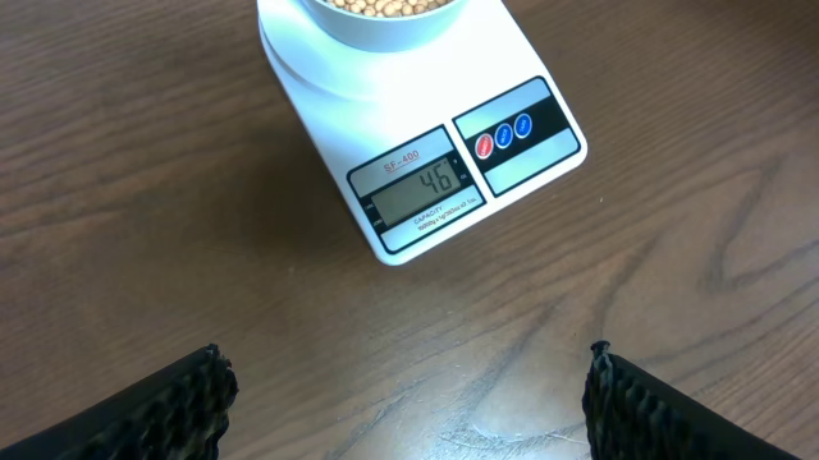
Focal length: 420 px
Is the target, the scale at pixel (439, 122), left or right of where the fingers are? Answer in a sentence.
Horizontally, the scale at pixel (439, 122) is offset from the gripper to the right.

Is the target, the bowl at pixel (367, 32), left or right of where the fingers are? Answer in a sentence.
Horizontally, the bowl at pixel (367, 32) is offset from the gripper to the left.

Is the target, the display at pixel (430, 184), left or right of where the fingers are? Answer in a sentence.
Horizontally, the display at pixel (430, 184) is offset from the gripper to the right.

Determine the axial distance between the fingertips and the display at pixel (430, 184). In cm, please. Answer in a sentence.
Along where the gripper points, the separation between its tips and the display at pixel (430, 184) is 16.5 cm.

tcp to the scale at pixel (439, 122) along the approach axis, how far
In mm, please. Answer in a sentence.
To be level with the scale at pixel (439, 122), the gripper must still advance 185 mm.

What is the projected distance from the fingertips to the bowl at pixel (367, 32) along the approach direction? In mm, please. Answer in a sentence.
The gripper's remaining advance to be level with the bowl at pixel (367, 32) is 159 mm.

